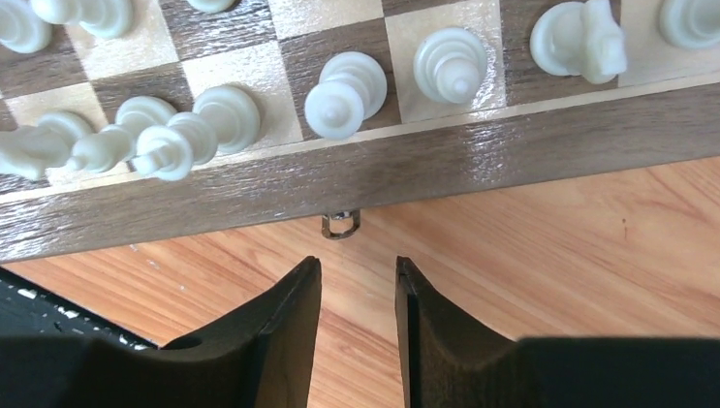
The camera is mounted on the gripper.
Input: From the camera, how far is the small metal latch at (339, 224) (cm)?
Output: It's roughly 16.0cm from the lens.
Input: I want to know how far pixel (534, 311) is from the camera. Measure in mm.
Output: About 174mm.
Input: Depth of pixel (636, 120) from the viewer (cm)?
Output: About 11.8cm from the camera.
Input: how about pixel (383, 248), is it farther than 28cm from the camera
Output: nope
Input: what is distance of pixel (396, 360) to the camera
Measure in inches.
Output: Roughly 7.5in.
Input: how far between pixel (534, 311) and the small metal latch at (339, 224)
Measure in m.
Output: 0.092m or so.
